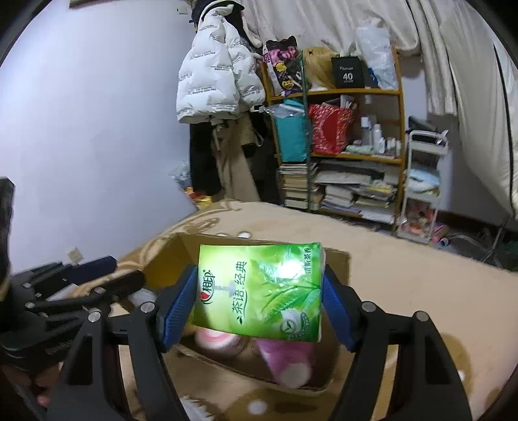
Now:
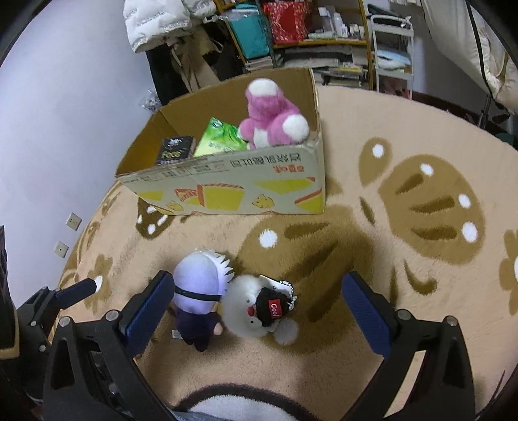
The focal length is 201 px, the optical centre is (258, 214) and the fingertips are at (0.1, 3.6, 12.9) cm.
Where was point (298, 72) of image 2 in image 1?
[337, 255]
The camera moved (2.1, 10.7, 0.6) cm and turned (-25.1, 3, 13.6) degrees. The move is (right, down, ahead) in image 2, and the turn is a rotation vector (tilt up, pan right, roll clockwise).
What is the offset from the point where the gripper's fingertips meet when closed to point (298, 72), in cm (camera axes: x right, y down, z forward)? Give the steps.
In image 1: (337, 255)
Lens distortion: too large to triangulate
Estimated depth ≈ 19.3 cm
Right of the camera ≈ 4.9 cm
Down from the camera ≈ -17.2 cm
Offset = (right, down, depth) - fingertips = (4.9, -17.2, 19.3) - (0.1, 3.6, 12.9) = (4.8, -20.8, 6.4) cm
Between the fingers? no
